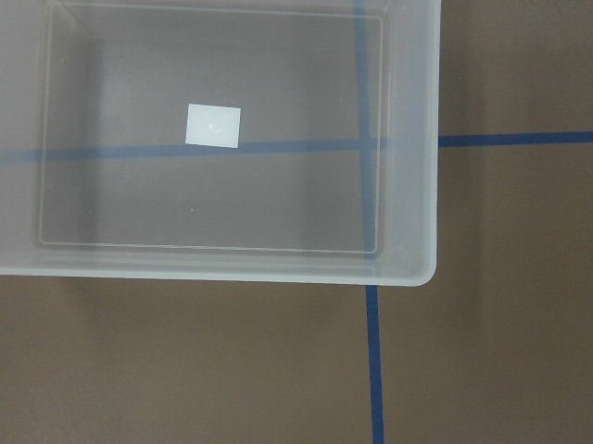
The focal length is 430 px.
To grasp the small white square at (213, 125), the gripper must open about 45 millimeters.
